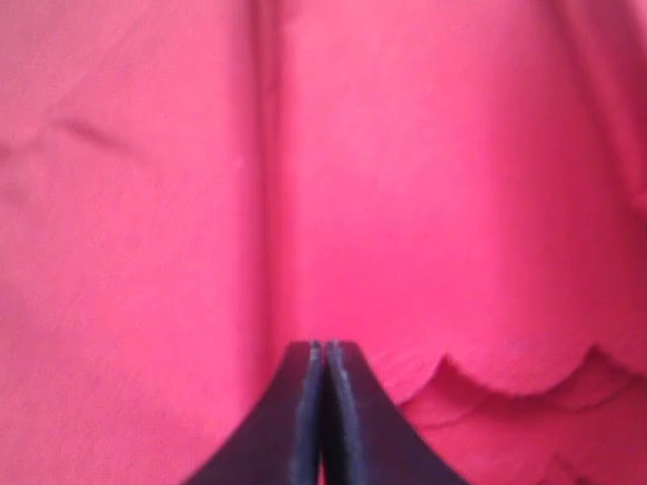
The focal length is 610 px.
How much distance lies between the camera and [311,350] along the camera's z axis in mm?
110

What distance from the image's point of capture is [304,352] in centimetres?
10.9

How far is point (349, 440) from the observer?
82mm

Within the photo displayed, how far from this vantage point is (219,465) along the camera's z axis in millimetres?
75

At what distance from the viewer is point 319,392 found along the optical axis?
0.10 metres

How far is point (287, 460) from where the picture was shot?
7.6cm

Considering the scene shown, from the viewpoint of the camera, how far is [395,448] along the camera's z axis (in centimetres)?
8.0

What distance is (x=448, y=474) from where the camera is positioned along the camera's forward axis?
0.07 meters
